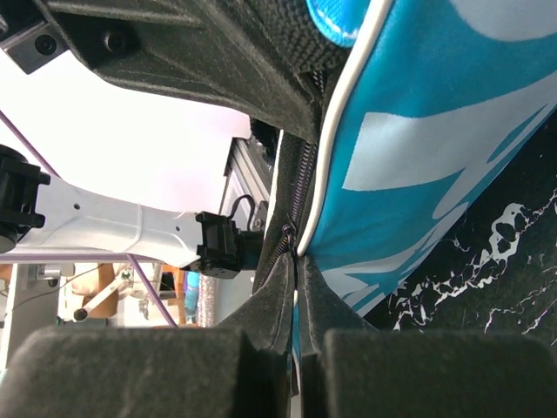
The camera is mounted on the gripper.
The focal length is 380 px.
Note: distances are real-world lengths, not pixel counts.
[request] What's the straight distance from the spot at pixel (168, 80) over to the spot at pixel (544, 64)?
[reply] about 9.7 cm
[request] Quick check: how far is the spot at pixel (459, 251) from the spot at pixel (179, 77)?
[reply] about 25.9 cm
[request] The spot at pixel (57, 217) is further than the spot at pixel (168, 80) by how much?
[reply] about 27.8 cm
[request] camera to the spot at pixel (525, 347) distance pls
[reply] about 3.1 cm
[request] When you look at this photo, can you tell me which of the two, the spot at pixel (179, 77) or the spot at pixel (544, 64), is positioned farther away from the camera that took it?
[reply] the spot at pixel (179, 77)
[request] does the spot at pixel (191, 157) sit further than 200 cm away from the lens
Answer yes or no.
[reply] no
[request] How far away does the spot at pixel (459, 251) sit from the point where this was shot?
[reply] about 29.0 cm
